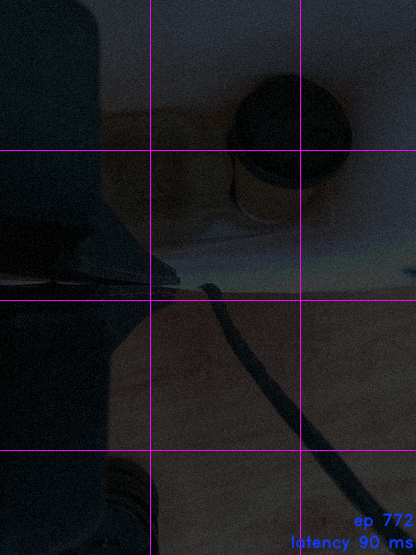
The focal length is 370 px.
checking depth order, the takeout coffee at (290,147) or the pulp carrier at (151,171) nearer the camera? The takeout coffee.
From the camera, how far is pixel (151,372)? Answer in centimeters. 37.1 centimeters.
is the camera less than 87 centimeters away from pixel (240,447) Yep.
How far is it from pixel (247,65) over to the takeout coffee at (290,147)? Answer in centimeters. 6.6 centimeters.
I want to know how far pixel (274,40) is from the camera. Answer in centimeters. 23.9 centimeters.
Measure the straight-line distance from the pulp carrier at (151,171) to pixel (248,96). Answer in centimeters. 10.4 centimeters.
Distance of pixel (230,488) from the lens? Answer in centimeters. 37.5 centimeters.
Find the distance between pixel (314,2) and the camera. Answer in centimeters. 21.3 centimeters.
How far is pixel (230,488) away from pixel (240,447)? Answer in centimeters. 4.2 centimeters.
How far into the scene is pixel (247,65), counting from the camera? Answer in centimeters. 26.0 centimeters.
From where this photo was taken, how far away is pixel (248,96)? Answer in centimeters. 26.7 centimeters.
